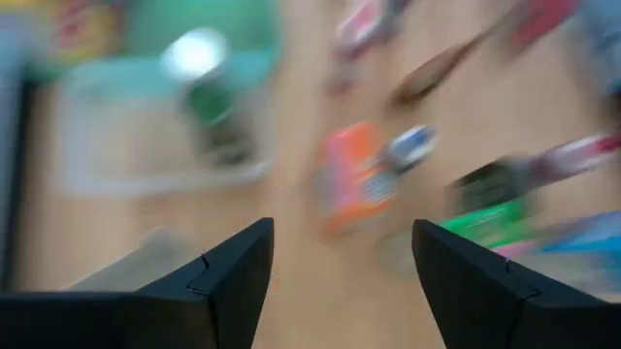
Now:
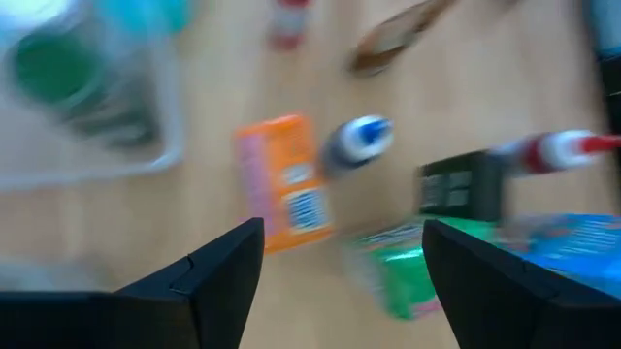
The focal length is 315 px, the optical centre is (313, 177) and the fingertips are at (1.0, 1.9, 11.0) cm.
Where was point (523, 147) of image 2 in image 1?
[541, 156]
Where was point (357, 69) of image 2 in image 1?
[399, 105]
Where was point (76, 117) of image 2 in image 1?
[212, 132]
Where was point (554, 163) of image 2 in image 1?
[568, 166]
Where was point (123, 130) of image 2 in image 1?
[233, 146]
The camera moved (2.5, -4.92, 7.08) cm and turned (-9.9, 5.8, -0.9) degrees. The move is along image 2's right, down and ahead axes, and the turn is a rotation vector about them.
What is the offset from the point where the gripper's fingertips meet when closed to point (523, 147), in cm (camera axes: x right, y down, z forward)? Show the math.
Same point in image 1: (541, 156)
Lens distortion: small
With the camera's turn undone = (541, 156) rotated by (9.9, -5.8, 0.9) degrees = (501, 107)
Disparity in y = 107 - 147 = -40 px
Pixels from centre = 107 - 177 = -70 px
Depth = (focal length × move down - pixels from centre × move ahead) / disparity = (315 × (-4.92) - (-70) × 7.08) / (-40) = (-1549.8 - (-495.6)) / (-40) = -1054.2 / (-40) = 26.4 cm
Right of the camera ≈ 17.8 cm
Down from the camera ≈ -2.5 cm
Offset = (right, down, depth) - fingertips = (17.8, -2.5, 26.4) - (1.0, 1.9, 11.0) = (16.8, -4.4, 15.4) cm
Is that point where the fingertips would close? no
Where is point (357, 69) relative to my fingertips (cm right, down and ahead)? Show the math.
Same point in image 1: (399, 105)
Lens distortion: small
With the camera's turn undone = (399, 105) rotated by (9.9, -5.8, 0.9) degrees = (371, 48)
Disparity in y = 48 - 69 = -21 px
Pixels from centre = 48 - 177 = -129 px
Depth = (focal length × move down - pixels from centre × move ahead) / disparity = (315 × (-4.92) - (-129) × 7.08) / (-21) = (-1549.8 - (-913.32)) / (-21) = -636.48 / (-21) = 30.3 cm
Right of the camera = (x - centre x) × depth / focal length = (357 - 313) × 30.3 / 315 = 4.2 cm
Down from the camera = (y - centre y) × depth / focal length = (69 - 177) × 30.3 / 315 = -10.4 cm
Offset = (right, down, depth) - fingertips = (4.2, -10.4, 30.3) - (1.0, 1.9, 11.0) = (3.2, -12.3, 19.3) cm
Is that point where the fingertips would close? no
